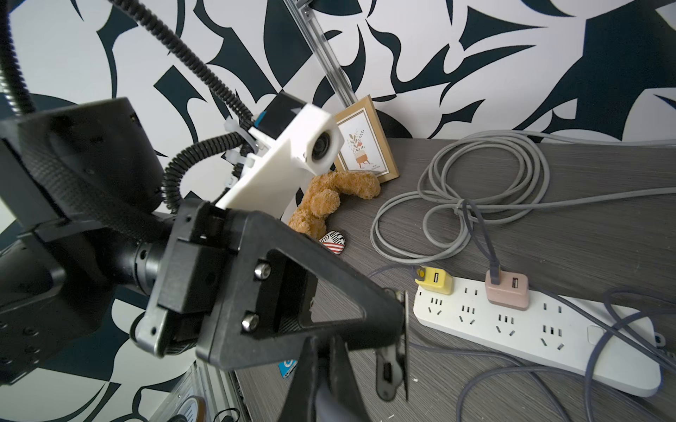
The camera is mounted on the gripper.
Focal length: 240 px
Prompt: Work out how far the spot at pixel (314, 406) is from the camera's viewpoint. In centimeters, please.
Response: 6.2

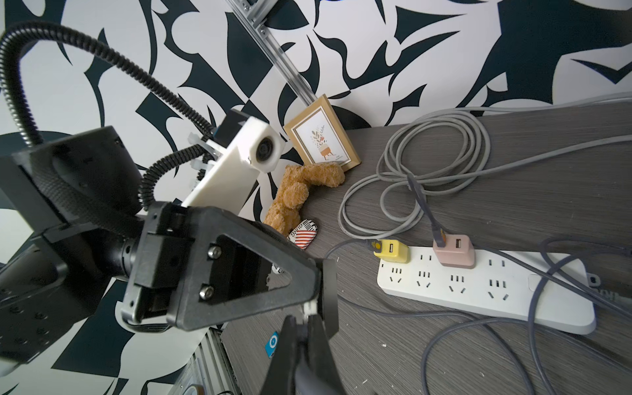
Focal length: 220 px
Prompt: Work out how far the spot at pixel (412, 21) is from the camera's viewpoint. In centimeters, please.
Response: 40.1

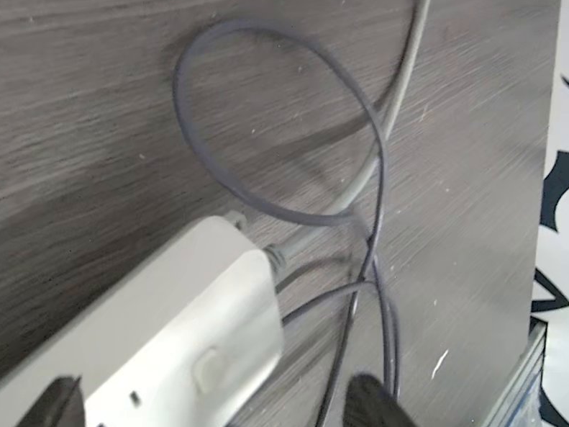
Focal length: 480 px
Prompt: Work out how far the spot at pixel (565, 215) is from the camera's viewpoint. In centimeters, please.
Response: 76.3

